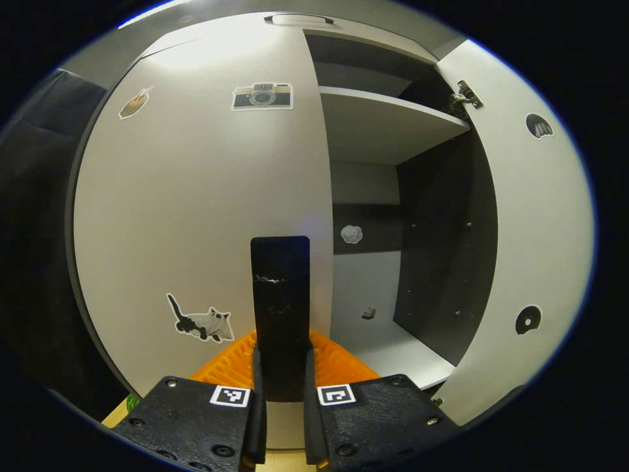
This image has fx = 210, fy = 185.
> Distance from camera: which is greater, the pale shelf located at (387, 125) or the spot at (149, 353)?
The pale shelf located at (387, 125) is the farther one.
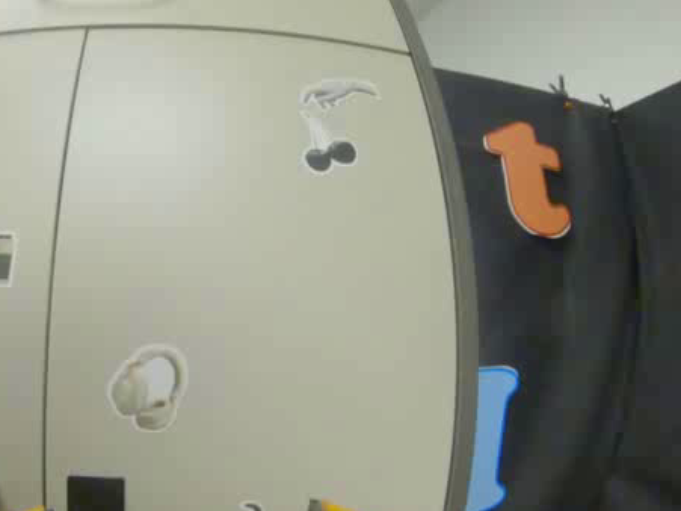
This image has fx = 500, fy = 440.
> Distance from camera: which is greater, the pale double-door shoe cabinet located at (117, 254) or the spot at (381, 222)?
The spot at (381, 222) is the farther one.
